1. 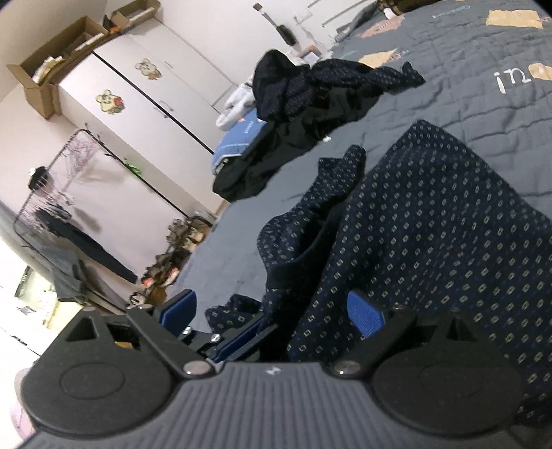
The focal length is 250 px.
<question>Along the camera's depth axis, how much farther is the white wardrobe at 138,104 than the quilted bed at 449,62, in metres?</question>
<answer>1.25</answer>
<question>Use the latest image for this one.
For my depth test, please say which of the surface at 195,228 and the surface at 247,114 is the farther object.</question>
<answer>surface at 195,228</answer>
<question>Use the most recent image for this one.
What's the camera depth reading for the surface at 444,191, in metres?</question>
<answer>0.21</answer>
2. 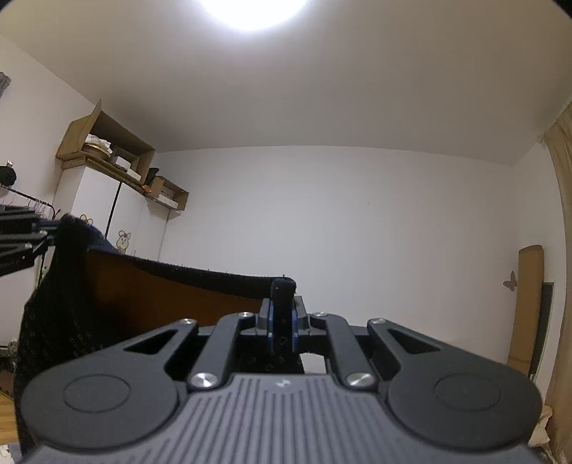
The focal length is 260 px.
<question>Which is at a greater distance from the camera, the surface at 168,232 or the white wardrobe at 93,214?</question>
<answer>surface at 168,232</answer>
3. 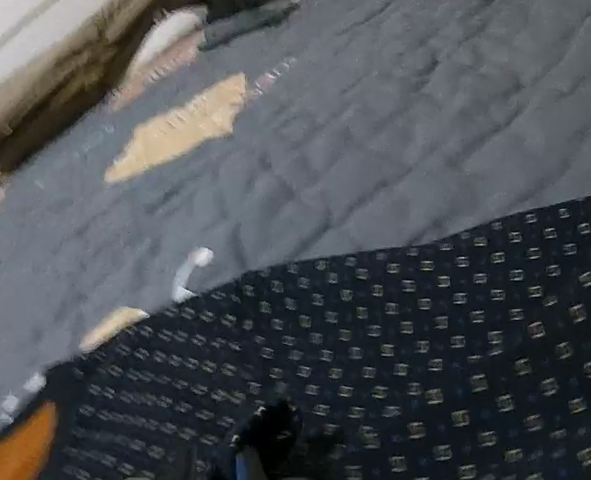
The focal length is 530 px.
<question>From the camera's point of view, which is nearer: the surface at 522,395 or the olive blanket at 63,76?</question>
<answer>surface at 522,395</answer>
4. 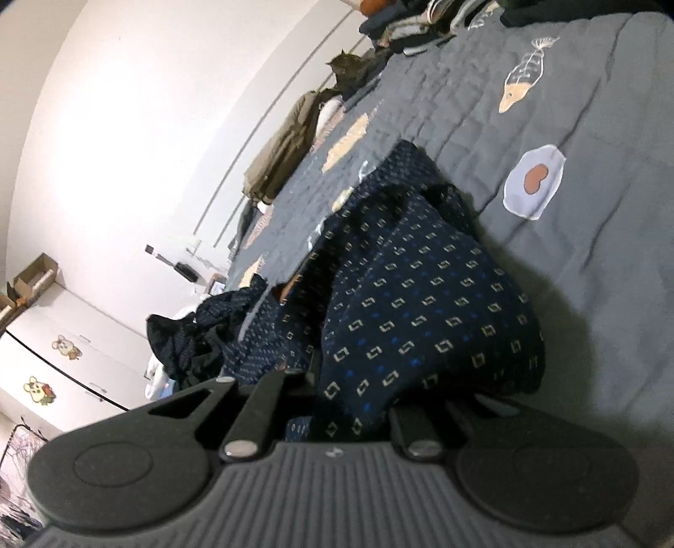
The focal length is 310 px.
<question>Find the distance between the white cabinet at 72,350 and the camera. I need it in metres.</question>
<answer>1.68</answer>
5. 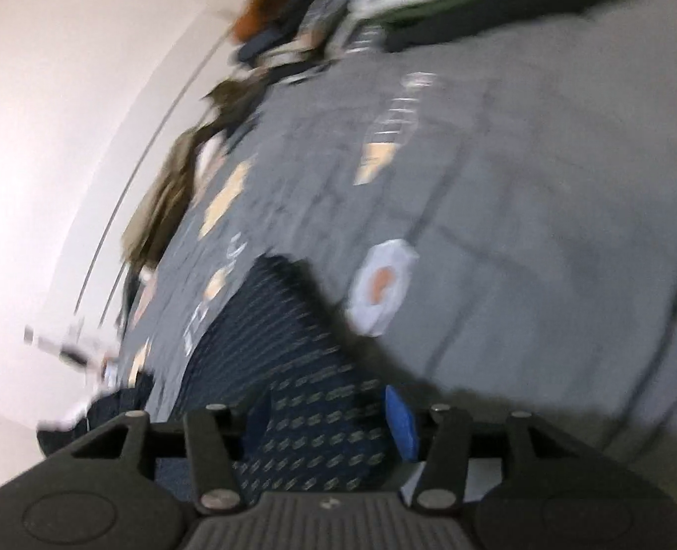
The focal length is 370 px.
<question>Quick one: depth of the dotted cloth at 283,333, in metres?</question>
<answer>0.23</answer>
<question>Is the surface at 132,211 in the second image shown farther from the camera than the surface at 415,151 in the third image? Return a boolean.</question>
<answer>True</answer>
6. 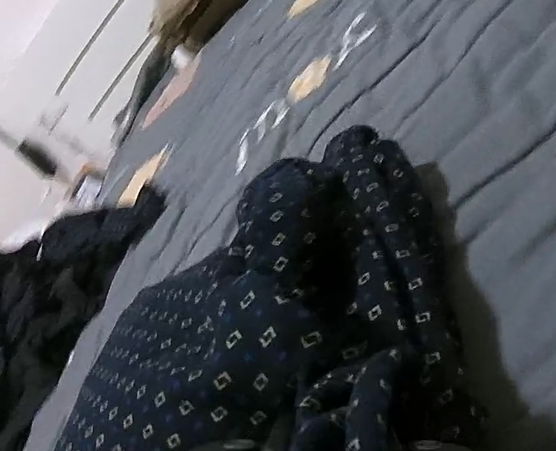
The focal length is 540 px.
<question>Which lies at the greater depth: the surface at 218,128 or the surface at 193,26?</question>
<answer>surface at 193,26</answer>
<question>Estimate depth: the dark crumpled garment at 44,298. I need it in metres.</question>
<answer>0.75</answer>
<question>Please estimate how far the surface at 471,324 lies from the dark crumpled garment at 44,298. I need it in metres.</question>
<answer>0.69</answer>
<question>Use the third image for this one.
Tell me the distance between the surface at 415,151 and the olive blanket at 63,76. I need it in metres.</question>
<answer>1.07</answer>
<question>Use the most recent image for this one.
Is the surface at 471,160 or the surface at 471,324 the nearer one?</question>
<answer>surface at 471,324</answer>
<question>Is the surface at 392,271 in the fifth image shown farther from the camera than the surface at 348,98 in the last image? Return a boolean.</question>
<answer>False</answer>
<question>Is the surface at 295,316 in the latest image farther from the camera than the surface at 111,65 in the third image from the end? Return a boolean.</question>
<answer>False</answer>
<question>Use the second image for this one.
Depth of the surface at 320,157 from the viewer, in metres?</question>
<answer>2.29</answer>
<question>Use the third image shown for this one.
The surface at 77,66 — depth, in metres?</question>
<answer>1.15</answer>
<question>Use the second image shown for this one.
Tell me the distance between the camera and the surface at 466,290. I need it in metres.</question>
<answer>1.66</answer>
